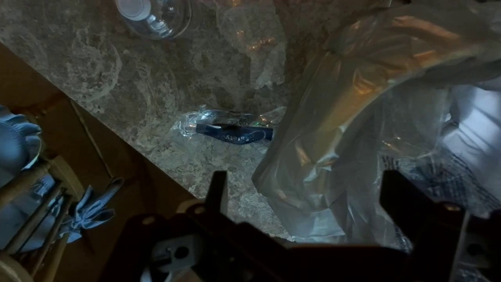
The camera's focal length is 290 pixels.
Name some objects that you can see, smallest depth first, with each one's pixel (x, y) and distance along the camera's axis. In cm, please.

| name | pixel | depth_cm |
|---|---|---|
| crumpled plastic wrapper | [379, 96] | 19.6 |
| clear plastic bottle | [155, 19] | 27.4 |
| crumpled plastic wrapper | [254, 28] | 38.4 |
| crumpled plastic wrapper | [187, 123] | 44.3 |
| clear plastic bag | [236, 128] | 45.0 |
| wooden chair | [41, 264] | 66.1 |

